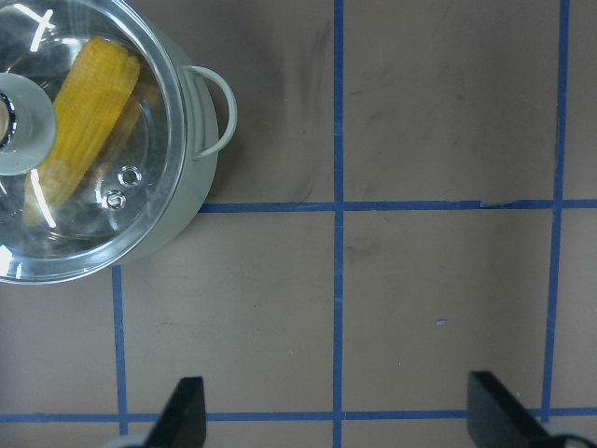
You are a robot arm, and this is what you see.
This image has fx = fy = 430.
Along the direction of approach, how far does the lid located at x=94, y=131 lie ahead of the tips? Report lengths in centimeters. 22.9 cm
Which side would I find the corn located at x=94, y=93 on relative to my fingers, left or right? left
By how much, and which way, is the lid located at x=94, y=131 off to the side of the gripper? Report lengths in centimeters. 19.3 cm left
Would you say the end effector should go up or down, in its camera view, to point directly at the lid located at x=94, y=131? up
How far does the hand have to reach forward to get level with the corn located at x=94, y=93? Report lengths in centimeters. 21.9 cm
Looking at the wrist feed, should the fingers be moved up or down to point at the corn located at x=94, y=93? up
